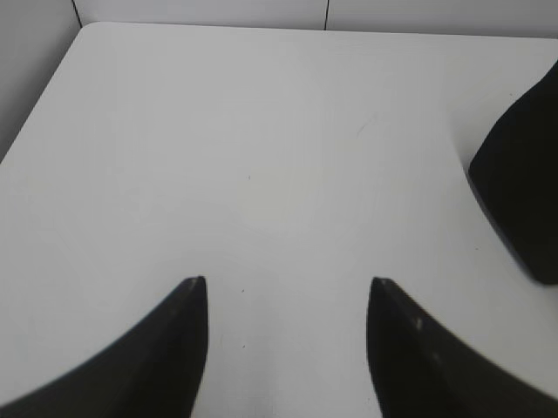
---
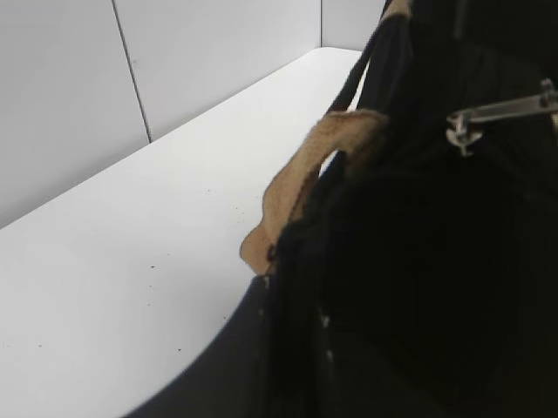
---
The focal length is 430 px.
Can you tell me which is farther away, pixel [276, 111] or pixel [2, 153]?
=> Pixel [276, 111]
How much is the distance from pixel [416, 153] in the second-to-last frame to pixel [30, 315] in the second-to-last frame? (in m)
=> 0.398 m
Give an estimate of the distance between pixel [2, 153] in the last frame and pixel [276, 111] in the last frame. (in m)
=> 0.332 m
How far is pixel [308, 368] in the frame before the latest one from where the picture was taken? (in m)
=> 0.318 m
